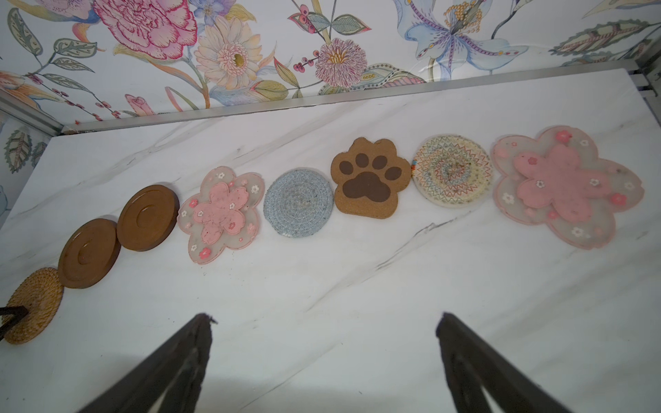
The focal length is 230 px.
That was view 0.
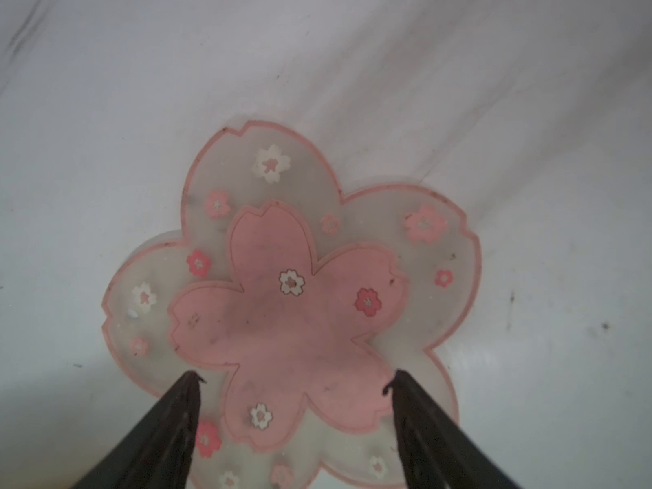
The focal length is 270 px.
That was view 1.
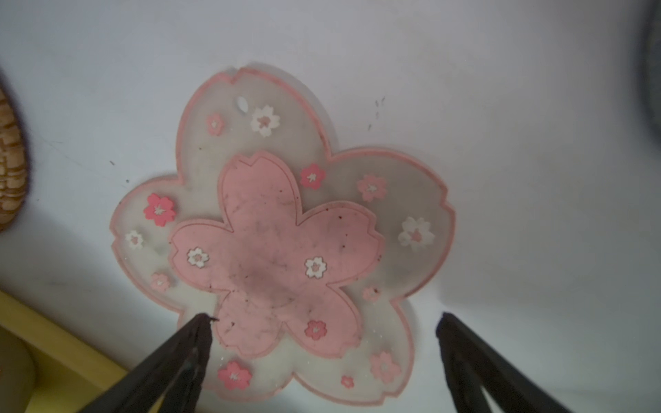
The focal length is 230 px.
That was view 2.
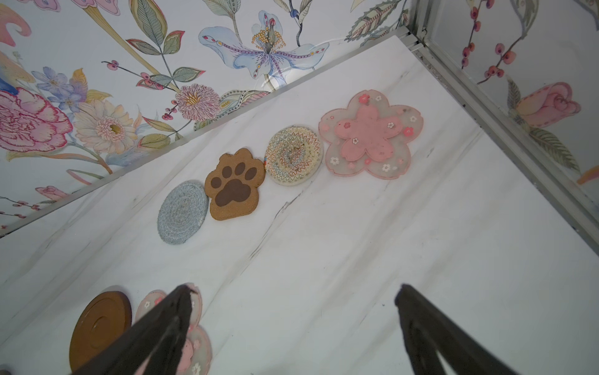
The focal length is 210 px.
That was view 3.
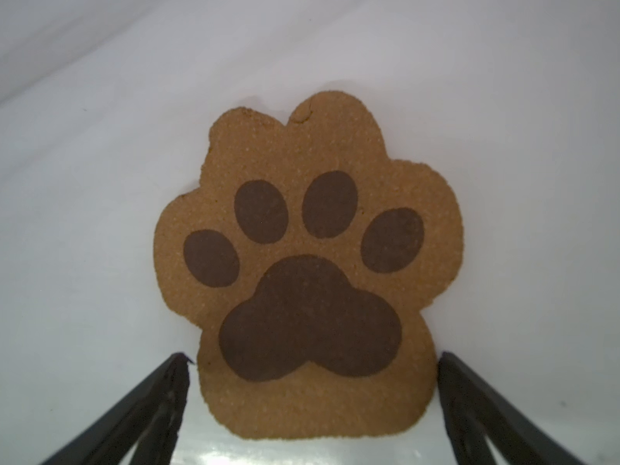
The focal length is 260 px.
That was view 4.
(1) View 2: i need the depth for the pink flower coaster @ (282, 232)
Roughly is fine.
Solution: 103 mm
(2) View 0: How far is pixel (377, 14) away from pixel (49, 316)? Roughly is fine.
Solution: 668 mm
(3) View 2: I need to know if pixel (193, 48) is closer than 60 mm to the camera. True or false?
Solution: False
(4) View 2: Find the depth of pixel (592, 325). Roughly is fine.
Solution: 99 mm
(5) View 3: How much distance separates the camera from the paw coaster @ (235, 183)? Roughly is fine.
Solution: 366 mm
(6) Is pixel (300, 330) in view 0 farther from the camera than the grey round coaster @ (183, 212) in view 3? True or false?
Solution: False
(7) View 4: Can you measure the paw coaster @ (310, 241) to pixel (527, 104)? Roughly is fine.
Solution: 93 mm
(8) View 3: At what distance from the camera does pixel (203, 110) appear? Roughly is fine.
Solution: 467 mm
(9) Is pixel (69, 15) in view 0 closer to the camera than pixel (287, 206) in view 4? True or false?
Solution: False
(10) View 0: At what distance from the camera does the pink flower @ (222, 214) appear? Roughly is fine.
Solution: 373 mm
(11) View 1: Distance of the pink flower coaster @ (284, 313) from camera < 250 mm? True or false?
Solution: True
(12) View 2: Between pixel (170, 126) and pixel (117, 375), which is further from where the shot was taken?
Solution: Pixel (117, 375)
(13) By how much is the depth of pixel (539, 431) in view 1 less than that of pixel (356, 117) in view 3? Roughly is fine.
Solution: 219 mm
